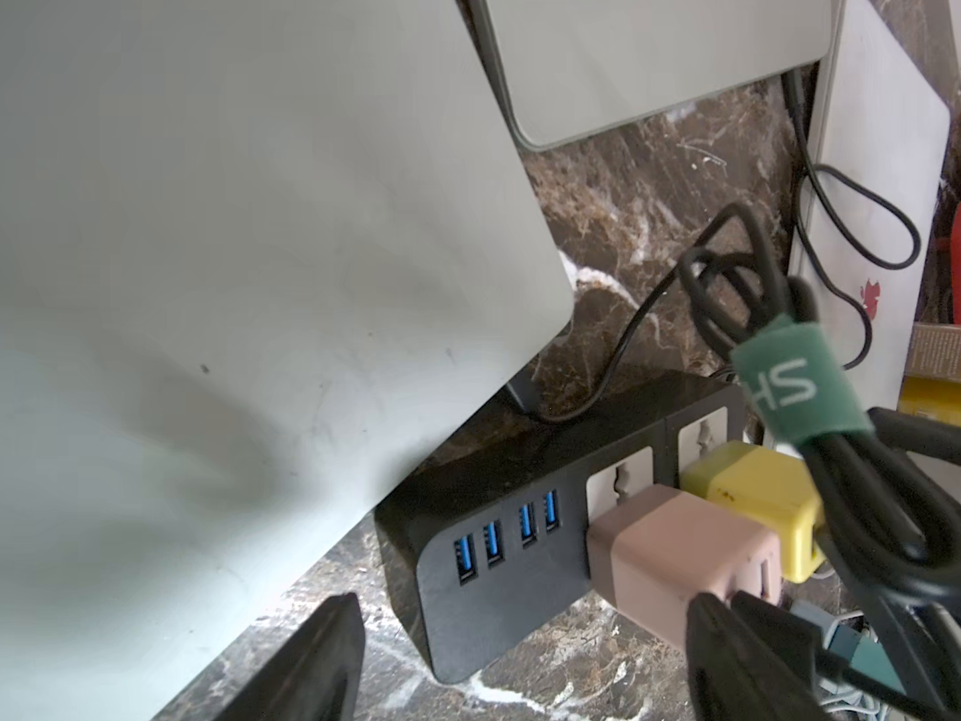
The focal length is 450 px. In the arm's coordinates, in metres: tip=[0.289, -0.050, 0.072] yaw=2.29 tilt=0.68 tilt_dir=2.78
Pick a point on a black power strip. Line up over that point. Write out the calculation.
Black power strip: pixel (492, 589)
Where the gripper would land: (449, 546)
Gap right in the image ~ 0.014 m
Gap up in the image ~ -0.018 m
Image right, in the arm's axes = (cos(yaw), sin(yaw)) = (cos(2.29), sin(2.29)) = (-0.659, 0.752)
Image up, in the arm's axes = (-sin(yaw), cos(yaw)) = (-0.752, -0.659)
Move = gap right * image right + gap up * image up = 0.014 * (-0.659, 0.752) + (-0.018) * (-0.752, -0.659) = (0.004, 0.022) m
Target = tip + move = (0.289, -0.050) + (0.004, 0.022) = (0.293, -0.028) m
Length of the move = sqrt(0.004**2 + 0.022**2) = 0.022 m
Lined up before moving (within 0.02 m)? 0.022 >= 0.02, so no
